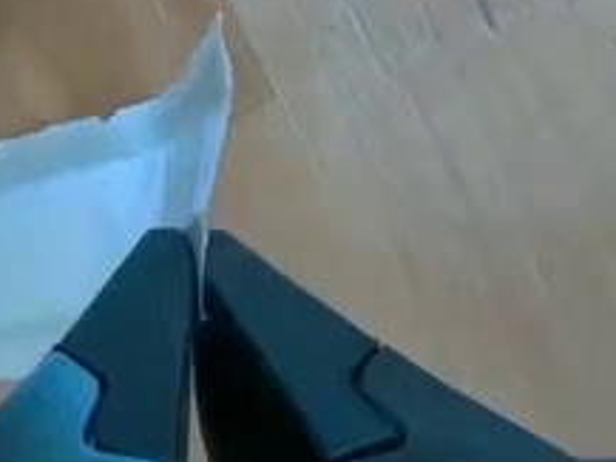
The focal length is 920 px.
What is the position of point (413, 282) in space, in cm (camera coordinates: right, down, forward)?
(1.2, 0.6, 11.4)

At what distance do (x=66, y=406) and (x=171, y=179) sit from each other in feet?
0.206

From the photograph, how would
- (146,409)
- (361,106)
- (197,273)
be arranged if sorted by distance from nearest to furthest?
1. (146,409)
2. (197,273)
3. (361,106)

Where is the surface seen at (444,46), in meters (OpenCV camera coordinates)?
(0.015, -0.022, 0.111)

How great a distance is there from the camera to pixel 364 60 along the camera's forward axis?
0.377 ft

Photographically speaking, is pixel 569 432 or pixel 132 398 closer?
pixel 132 398

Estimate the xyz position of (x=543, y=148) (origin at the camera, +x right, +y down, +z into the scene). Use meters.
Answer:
(0.025, -0.009, 0.108)

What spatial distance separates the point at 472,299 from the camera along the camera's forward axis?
11.1 cm

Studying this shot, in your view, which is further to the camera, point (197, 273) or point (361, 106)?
point (361, 106)

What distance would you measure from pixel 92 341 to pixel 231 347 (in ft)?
0.049

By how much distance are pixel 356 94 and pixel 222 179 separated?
2.1 cm

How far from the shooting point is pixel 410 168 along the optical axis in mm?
113

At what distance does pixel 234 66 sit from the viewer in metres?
0.121

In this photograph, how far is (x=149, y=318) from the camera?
81 millimetres

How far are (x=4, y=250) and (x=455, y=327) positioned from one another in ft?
0.218

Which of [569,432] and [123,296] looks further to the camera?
[569,432]

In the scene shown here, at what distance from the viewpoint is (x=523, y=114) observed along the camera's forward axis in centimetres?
10.9

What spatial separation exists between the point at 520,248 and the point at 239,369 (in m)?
0.039

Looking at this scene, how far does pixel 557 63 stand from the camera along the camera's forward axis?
10.7 centimetres

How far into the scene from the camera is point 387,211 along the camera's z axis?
115mm

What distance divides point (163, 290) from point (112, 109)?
0.049 m

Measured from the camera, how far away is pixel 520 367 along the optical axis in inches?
4.33

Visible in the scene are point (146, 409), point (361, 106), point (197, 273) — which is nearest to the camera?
point (146, 409)
